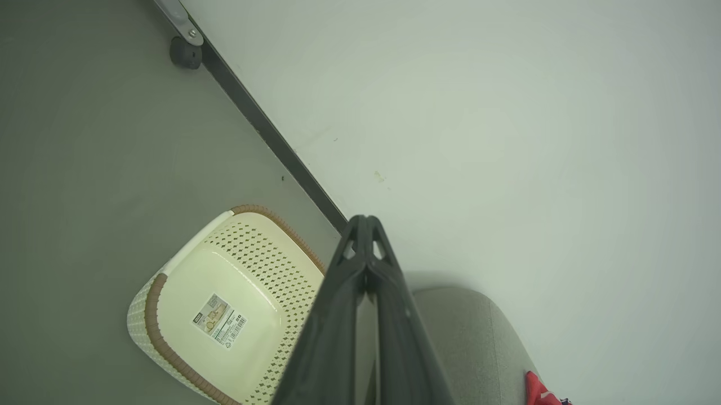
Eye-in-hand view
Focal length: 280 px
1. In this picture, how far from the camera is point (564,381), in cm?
94.7 cm.
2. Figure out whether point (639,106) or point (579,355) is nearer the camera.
Point (639,106).
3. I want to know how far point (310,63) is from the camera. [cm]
53.0 cm.
